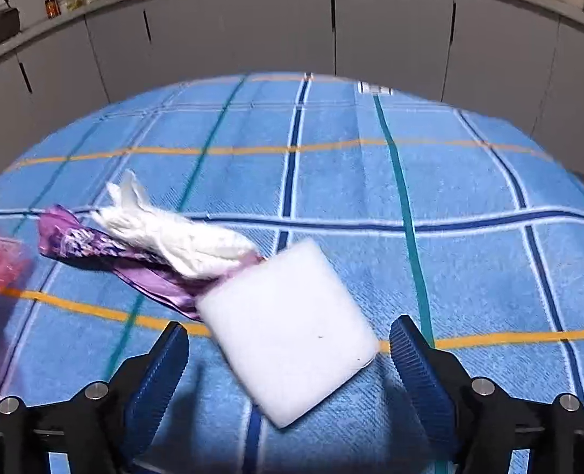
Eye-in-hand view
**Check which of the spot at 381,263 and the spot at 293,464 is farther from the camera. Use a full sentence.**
Comparing the spot at 381,263 with the spot at 293,464, the object at greater depth is the spot at 381,263.

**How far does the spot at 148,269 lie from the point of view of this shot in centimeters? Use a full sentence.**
From the lens, the spot at 148,269 is about 18.1 cm away.

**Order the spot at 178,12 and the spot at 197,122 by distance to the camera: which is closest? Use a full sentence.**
Out of the spot at 178,12 and the spot at 197,122, closest to the camera is the spot at 197,122.

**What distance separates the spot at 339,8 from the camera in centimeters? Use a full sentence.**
Looking through the camera, the spot at 339,8 is about 96.8 cm away.

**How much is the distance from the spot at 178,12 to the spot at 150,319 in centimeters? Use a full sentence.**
The segment joining the spot at 178,12 and the spot at 150,319 has a length of 141.4 cm.

